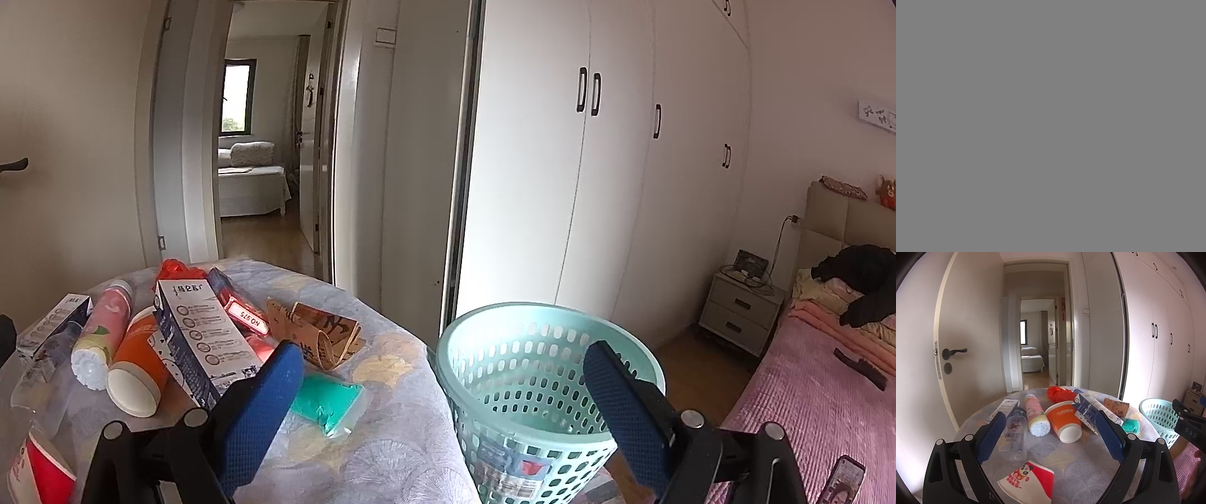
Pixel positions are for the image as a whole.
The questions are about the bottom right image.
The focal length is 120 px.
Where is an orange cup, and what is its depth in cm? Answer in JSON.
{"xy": [1064, 423], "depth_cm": 25.1}
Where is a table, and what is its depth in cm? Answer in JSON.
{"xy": [1082, 465], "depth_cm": 18.2}
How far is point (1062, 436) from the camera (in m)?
0.236
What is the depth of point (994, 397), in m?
0.999
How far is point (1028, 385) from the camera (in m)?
2.904
